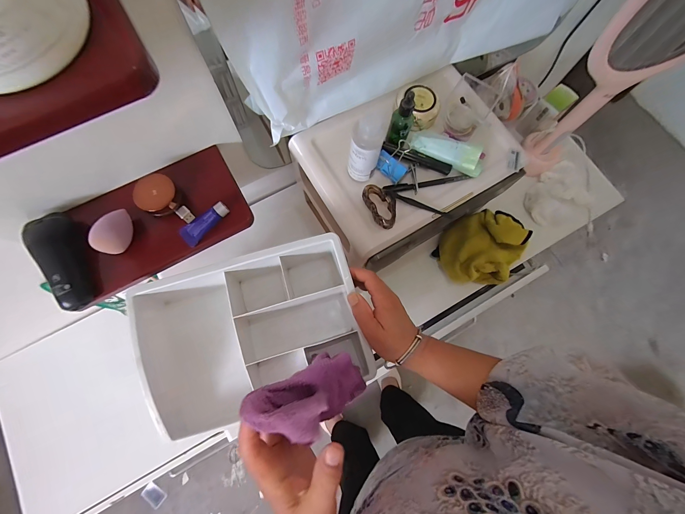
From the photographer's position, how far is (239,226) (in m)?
0.408

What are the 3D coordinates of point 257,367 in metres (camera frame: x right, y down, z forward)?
(-0.117, 0.152, 0.408)

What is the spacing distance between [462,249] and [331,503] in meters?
0.482

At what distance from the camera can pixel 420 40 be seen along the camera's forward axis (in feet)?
1.377

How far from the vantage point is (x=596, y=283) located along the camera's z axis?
4.245 ft

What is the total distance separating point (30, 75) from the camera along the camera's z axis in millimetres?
156

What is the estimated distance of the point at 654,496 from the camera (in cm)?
18.3

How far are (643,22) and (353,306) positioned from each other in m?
0.527

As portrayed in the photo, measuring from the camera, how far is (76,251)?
370 millimetres

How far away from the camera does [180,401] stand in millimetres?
384

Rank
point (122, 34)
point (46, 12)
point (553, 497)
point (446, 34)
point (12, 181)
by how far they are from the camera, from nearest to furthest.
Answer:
point (46, 12)
point (122, 34)
point (553, 497)
point (12, 181)
point (446, 34)

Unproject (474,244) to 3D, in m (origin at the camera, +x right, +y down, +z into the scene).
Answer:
(0.262, -0.026, 0.590)

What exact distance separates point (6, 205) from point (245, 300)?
0.296 meters

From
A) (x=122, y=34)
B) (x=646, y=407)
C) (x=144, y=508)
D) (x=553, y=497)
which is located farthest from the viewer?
(x=144, y=508)

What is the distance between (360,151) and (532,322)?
51.84 inches

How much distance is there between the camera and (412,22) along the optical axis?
0.380 m

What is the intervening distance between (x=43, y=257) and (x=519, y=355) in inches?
22.40

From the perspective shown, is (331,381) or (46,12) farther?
(331,381)

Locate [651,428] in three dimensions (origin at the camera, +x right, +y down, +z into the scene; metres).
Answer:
(0.270, 0.150, 0.259)

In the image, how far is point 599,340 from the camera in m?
1.302

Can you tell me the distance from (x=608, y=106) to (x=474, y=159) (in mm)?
1818

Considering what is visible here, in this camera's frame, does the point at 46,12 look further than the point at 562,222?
No
